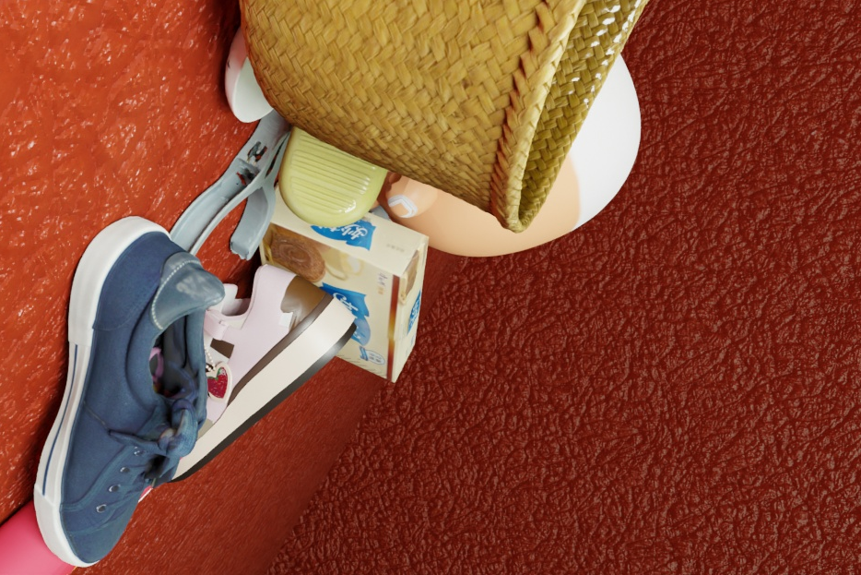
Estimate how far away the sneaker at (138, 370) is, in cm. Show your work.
Edges: (154, 222), (90, 566)
Real span across the view ≈ 24.7 cm
Span in the image = √((154 − 90)² + (566 − 222)²) = 350 px
Focal length ≈ 850 px
Depth = focal length × real span / span in the image = 850 × 24.7 / 350 = 60.0 cm
